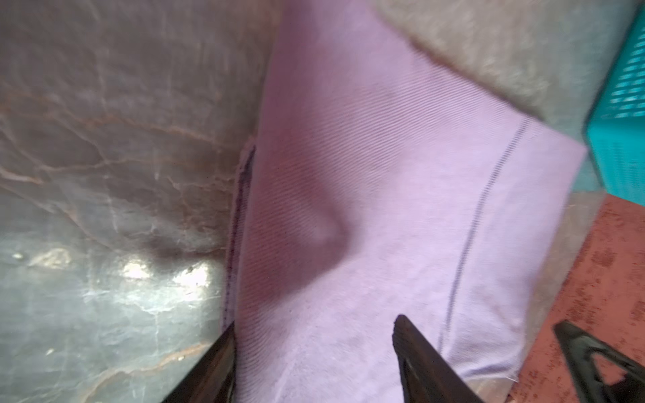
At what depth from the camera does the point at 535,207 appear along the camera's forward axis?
7.84 inches

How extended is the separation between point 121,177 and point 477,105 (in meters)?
0.197

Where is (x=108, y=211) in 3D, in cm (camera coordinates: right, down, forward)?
(-8.6, 0.5, 9.2)

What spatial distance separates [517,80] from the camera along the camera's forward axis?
0.212m

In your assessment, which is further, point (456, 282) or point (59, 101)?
point (456, 282)

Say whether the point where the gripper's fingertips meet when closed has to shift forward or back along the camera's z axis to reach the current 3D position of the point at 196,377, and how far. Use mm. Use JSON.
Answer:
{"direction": "back", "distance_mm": 30}

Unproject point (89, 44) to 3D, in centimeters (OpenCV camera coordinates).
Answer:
(-8.0, -5.1, 7.9)

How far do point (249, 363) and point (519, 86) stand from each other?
0.985 feet

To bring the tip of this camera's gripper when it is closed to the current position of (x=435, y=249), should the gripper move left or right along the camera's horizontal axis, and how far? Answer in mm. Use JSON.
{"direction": "right", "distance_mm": 74}

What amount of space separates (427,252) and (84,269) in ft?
0.566

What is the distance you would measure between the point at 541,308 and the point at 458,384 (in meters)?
0.622

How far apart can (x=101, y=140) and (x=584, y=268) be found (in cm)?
88.5

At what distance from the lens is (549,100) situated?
25.6 centimetres

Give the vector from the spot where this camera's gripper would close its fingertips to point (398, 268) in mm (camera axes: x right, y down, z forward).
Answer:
(46, -12, 40)

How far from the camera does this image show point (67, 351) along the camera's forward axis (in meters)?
0.097

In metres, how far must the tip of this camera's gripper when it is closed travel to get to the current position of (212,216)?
0.070

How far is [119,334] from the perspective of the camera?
0.105 meters

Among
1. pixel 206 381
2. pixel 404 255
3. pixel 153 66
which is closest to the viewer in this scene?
pixel 206 381

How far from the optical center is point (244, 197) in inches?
4.60

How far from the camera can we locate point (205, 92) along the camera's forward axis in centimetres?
9.8

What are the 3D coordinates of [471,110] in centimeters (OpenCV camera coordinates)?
(9.6, -5.3, 14.4)

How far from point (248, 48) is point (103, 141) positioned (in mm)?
68

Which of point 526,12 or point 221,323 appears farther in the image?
point 526,12

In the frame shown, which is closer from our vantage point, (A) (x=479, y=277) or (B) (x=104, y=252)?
(B) (x=104, y=252)

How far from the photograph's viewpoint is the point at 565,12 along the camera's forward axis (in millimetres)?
227

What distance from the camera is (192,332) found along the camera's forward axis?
0.398 feet

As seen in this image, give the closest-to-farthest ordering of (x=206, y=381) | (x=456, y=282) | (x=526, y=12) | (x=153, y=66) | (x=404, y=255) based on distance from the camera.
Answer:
(x=206, y=381), (x=153, y=66), (x=404, y=255), (x=456, y=282), (x=526, y=12)
